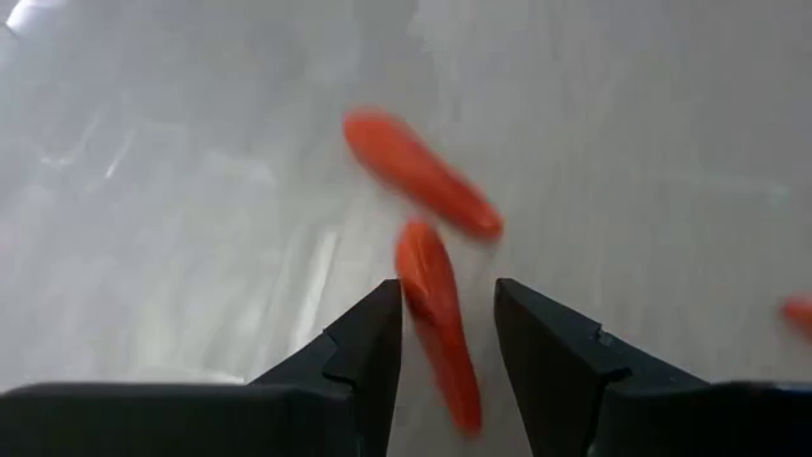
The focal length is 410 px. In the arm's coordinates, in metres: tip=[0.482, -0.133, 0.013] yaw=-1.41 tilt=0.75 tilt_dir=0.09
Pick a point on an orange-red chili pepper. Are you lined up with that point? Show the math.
Orange-red chili pepper: at (387, 146)
Spot straight below the gripper: (444, 309)
Offset right in the picture ≈ -0.017 m
Offset up in the picture ≈ 0.052 m
Picture right, in the arm's axes = (cos(yaw), sin(yaw)) = (cos(-1.41), sin(-1.41)) = (0.160, -0.987)
Picture up, in the arm's axes = (-sin(yaw), cos(yaw)) = (0.987, 0.160)
Move = offset right × picture right + offset up × picture up = -0.017 × (0.160, -0.987) + 0.052 × (0.987, 0.160) = (0.049, 0.025) m
Target = tip + move = (0.482, -0.133) + (0.049, 0.025) = (0.531, -0.108) m
Length of the move = √(0.049² + 0.025²) = 0.055 m
Lined up (within 0.02 m)? 0.055 ≥ 0.02, so no
